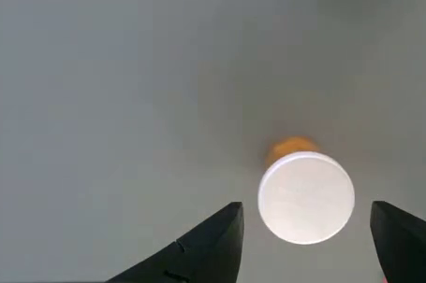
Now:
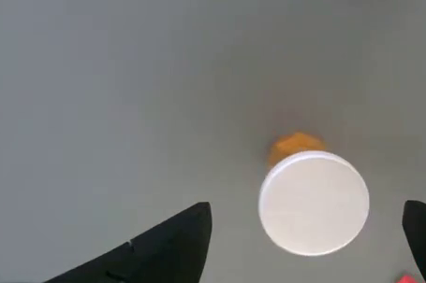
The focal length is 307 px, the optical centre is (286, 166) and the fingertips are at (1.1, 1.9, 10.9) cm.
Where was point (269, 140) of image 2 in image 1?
[266, 142]
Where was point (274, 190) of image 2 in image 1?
[270, 186]
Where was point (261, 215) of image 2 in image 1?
[260, 208]
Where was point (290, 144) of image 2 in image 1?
[286, 146]
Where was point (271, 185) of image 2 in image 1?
[268, 182]
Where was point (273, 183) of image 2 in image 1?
[270, 180]
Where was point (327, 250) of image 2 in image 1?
[317, 240]
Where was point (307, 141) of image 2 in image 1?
[301, 142]
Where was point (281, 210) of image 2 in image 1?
[278, 204]
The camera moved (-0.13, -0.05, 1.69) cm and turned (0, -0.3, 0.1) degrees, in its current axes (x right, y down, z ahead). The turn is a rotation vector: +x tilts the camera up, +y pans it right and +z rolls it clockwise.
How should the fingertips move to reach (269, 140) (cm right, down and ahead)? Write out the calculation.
In image 1: (266, 142)
Lens distortion: small
With the camera's turn undone = (266, 142) rotated by (0, 0.3, -0.1) degrees = (268, 142)
Shift in y = 142 - 140 = 2 px, too small to triangulate
Depth ≈ 17.9 cm
Right of the camera = (x - centre x) * depth / focal length = (269 - 286) * 17.9 / 307 = -1.0 cm
Down from the camera = (y - centre y) * depth / focal length = (140 - 166) * 17.9 / 307 = -1.5 cm
Offset = (right, down, depth) - fingertips = (-1.0, -1.5, 17.9) - (1.1, 1.9, 10.9) = (-2.1, -3.4, 7.0) cm
Would closing now pinch that exact spot? no
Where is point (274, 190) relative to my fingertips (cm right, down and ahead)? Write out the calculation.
In image 1: (270, 186)
Lens distortion: small
With the camera's turn undone = (270, 186) rotated by (0, 0.3, -0.1) degrees = (272, 186)
Shift in y = 186 - 190 = -4 px, too small to triangulate
Depth ≈ 12.4 cm
Right of the camera = (x - centre x) * depth / focal length = (274 - 286) * 12.4 / 307 = -0.5 cm
Down from the camera = (y - centre y) * depth / focal length = (190 - 166) * 12.4 / 307 = 1.0 cm
Offset = (right, down, depth) - fingertips = (-0.5, 1.0, 12.4) - (1.1, 1.9, 10.9) = (-1.6, -0.9, 1.5) cm
Would closing now pinch that exact spot? no
